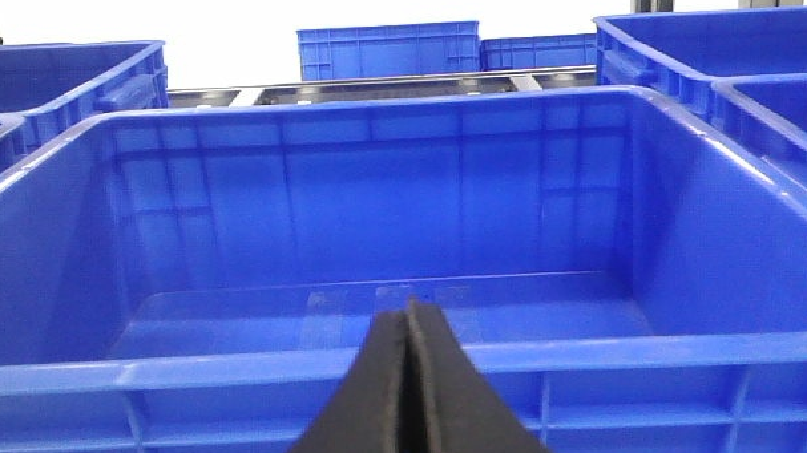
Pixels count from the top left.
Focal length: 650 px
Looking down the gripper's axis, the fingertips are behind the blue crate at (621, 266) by 0.365 m.
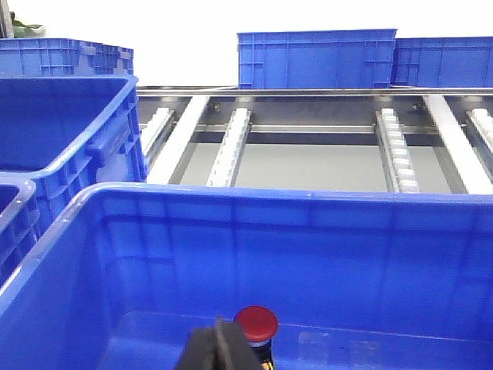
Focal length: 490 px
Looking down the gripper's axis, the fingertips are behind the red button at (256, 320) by 0.268 m.
